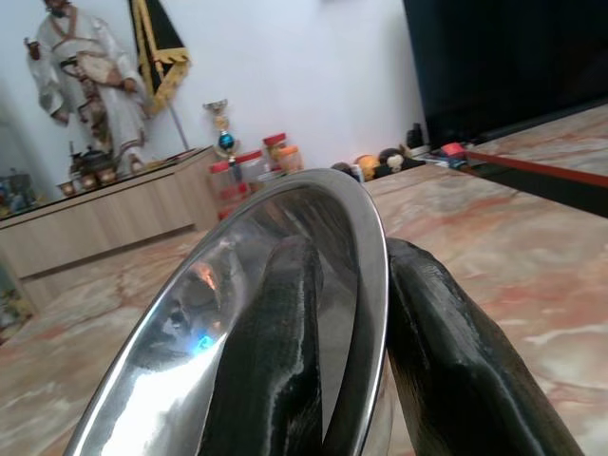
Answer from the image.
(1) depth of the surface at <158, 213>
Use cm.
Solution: 109.4 cm.
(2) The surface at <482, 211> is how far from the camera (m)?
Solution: It's about 0.587 m away.
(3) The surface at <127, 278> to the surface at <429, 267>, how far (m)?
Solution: Straight line: 0.834 m.
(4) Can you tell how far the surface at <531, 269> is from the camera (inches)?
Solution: Maybe 15.5 in.
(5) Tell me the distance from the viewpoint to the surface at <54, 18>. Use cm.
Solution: That's 126.4 cm.
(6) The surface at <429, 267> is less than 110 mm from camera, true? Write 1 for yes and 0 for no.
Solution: 1
